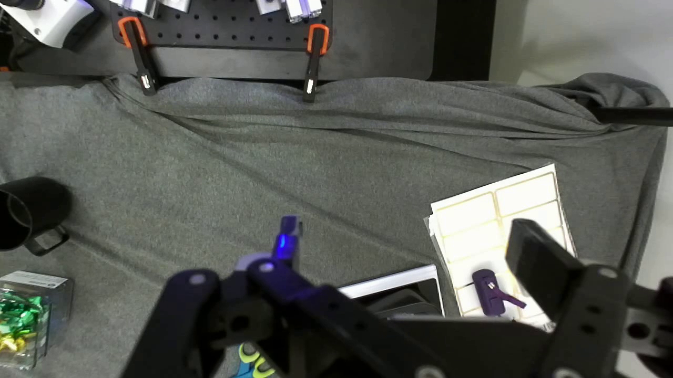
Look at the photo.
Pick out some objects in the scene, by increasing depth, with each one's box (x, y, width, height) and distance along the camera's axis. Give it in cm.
1. black mug: [0, 177, 72, 79], 50.2 cm
2. black orange clamp: [118, 16, 40, 80], 51.9 cm
3. black orange clamp: [303, 24, 27, 79], 54.9 cm
4. clear plastic box: [0, 271, 74, 99], 57.1 cm
5. purple stapler: [472, 269, 54, 48], 67.2 cm

